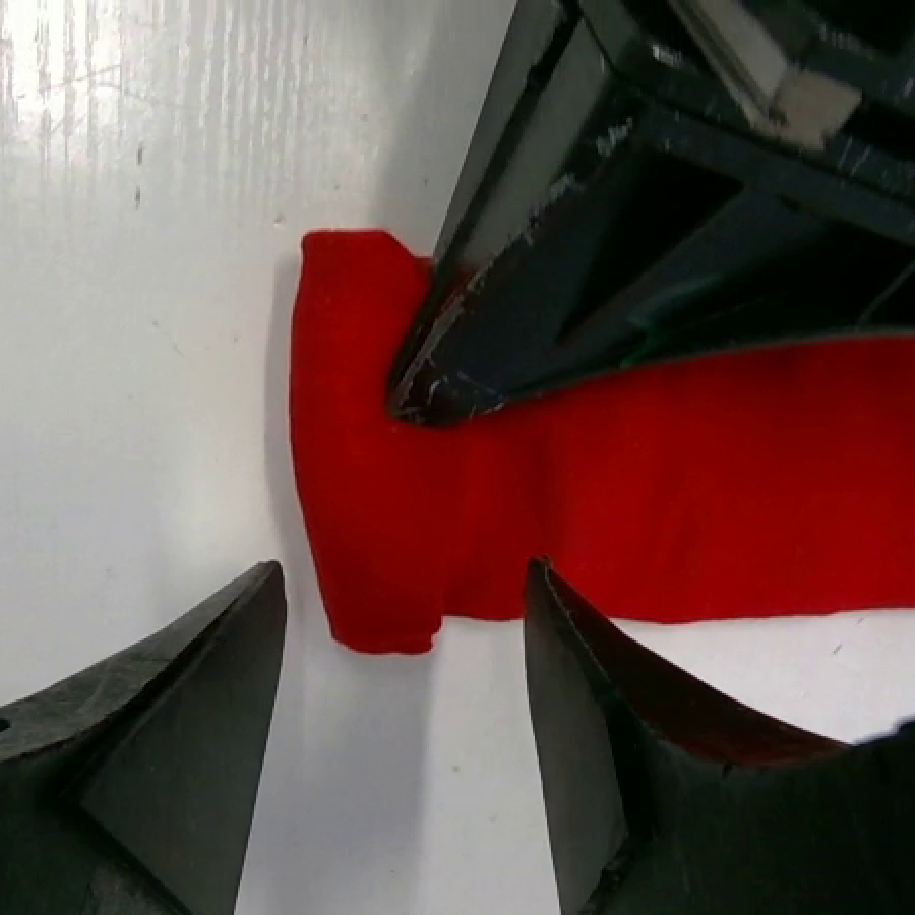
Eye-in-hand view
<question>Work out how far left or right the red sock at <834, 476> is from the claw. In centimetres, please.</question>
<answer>Best guess: 10.4 cm to the right.</answer>
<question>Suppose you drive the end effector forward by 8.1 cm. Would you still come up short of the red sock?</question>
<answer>nope</answer>
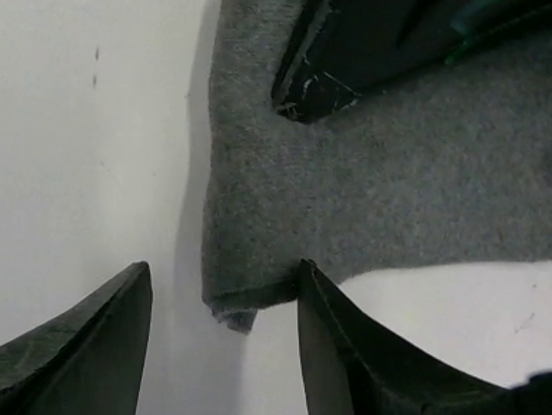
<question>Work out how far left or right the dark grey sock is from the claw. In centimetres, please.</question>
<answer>Best guess: 10.7 cm to the right.</answer>
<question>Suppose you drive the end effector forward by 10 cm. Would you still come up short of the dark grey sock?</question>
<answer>nope</answer>
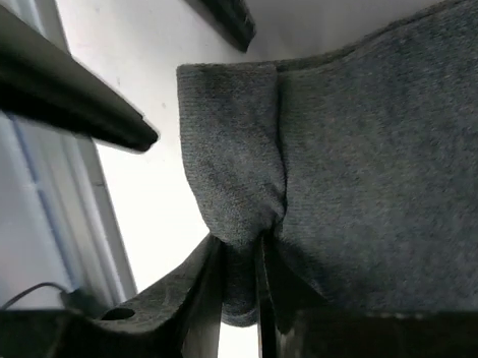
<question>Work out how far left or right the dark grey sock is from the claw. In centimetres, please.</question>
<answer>Best guess: 4.3 cm to the right.</answer>
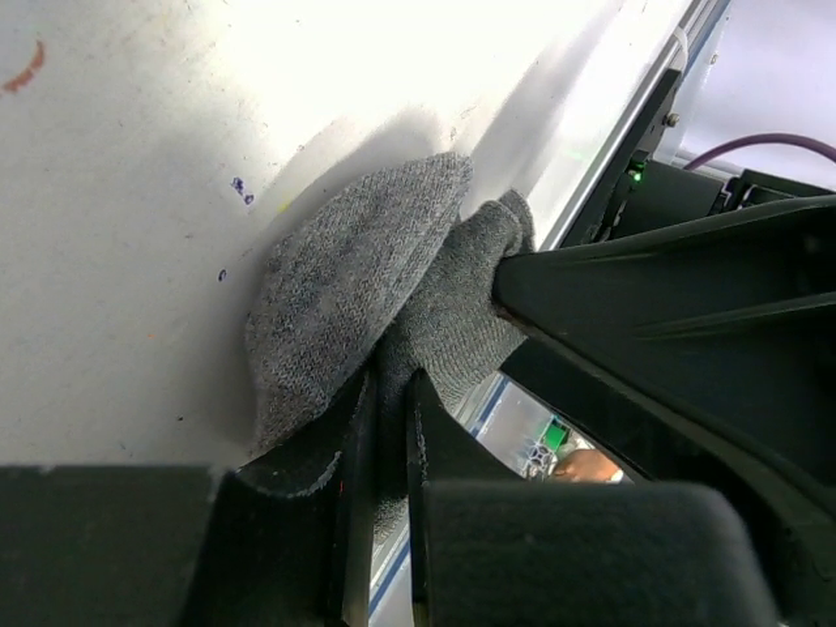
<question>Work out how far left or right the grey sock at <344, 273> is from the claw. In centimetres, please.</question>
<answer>Best guess: 0.9 cm to the left.</answer>
